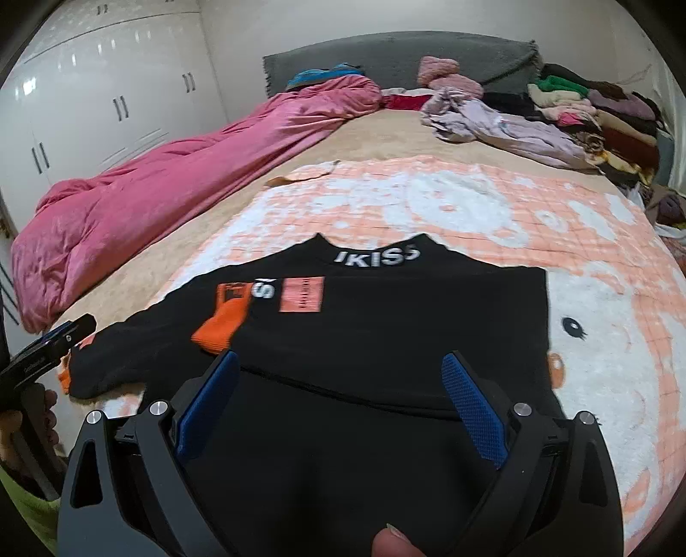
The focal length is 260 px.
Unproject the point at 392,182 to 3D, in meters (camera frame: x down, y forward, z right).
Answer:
(-0.192, 0.475, 0.100)

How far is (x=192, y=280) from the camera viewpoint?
0.318m

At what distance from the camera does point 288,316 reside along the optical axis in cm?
25.6

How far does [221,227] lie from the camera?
18.41 inches

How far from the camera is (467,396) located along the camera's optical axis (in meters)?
0.083

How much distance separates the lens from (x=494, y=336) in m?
0.195

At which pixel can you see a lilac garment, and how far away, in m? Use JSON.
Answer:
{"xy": [506, 124], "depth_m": 0.670}

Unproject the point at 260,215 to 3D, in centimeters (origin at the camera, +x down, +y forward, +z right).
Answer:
(-12.3, 45.9, -14.7)

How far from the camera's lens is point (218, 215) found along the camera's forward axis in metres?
0.525

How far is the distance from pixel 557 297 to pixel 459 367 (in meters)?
0.233

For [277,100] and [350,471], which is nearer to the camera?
[350,471]

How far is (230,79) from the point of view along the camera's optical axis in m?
1.891

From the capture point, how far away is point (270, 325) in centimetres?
24.9

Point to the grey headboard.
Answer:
[386,56]

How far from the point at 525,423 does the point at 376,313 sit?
18.5 cm

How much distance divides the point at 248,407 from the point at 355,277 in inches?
6.52

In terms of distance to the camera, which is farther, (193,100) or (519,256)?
(193,100)

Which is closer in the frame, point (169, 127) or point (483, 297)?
point (483, 297)

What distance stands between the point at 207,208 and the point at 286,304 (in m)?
0.480
